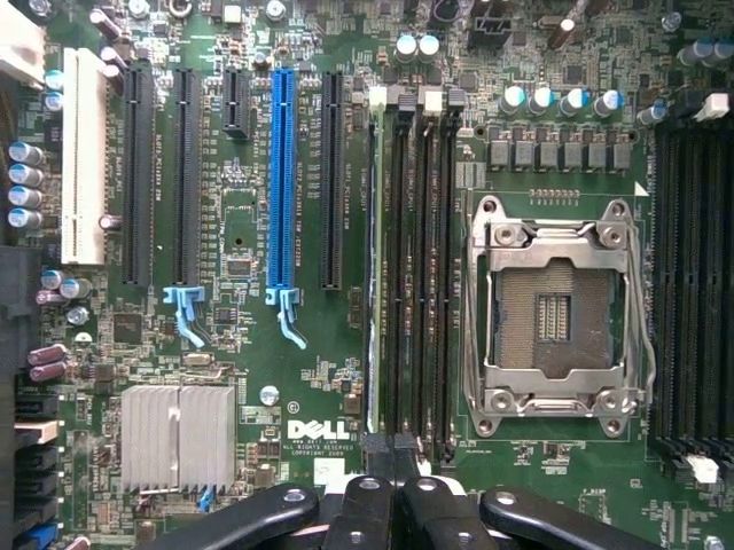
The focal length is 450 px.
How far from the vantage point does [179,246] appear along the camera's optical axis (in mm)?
189

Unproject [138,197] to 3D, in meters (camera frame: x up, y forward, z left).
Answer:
(0.035, 0.189, 0.096)

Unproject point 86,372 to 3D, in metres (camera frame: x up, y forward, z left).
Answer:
(-0.040, 0.195, 0.122)

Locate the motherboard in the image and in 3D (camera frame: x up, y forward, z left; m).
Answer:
(248, 345), at (-0.028, 0.196, 0.051)

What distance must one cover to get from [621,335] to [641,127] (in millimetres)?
92

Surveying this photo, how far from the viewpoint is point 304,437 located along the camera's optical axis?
197 mm

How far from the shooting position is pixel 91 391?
0.196m

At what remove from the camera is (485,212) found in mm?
198

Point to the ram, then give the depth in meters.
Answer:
[374, 264], 0.193 meters

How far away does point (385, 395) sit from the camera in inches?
7.65

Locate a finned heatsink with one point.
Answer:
(179, 434)

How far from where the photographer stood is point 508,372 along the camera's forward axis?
193 millimetres

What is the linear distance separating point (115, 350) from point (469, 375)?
0.155m

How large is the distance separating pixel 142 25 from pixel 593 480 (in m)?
0.282

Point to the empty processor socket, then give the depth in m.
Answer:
[556,304], 0.196 m

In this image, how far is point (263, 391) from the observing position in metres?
0.196

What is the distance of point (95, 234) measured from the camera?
0.613 feet

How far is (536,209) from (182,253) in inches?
6.02
